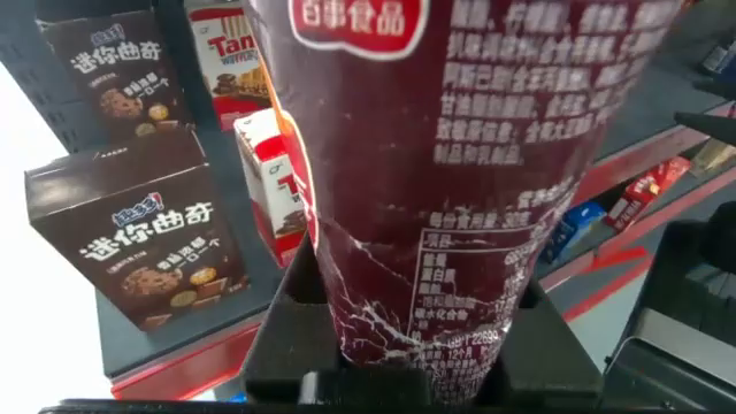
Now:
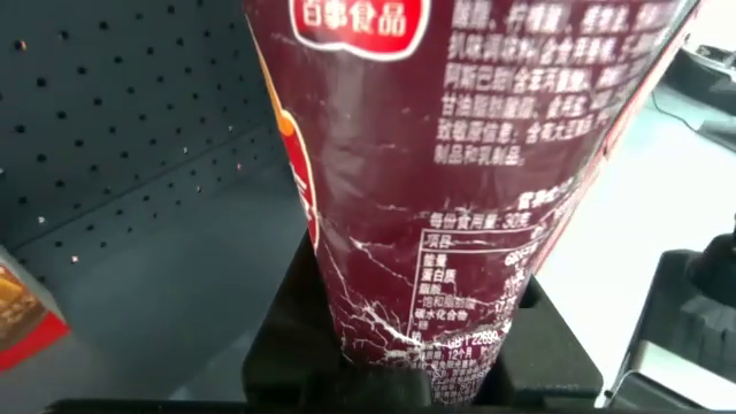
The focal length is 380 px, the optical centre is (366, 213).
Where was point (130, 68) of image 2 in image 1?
out of view
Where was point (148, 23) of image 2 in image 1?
out of view
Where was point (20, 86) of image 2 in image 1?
out of view
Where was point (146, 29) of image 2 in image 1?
out of view
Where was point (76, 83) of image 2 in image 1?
out of view
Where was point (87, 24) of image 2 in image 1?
out of view
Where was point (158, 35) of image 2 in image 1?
out of view
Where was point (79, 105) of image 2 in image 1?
out of view
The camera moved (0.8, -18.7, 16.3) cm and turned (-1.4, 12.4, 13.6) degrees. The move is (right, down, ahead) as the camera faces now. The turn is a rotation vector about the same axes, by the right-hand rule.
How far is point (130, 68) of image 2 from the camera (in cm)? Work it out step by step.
In image 1: out of view, so can't triangulate
Depth ≈ 27.7 cm
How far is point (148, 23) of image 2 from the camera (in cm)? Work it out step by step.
In image 1: out of view, so can't triangulate
Depth ≈ 27.1 cm
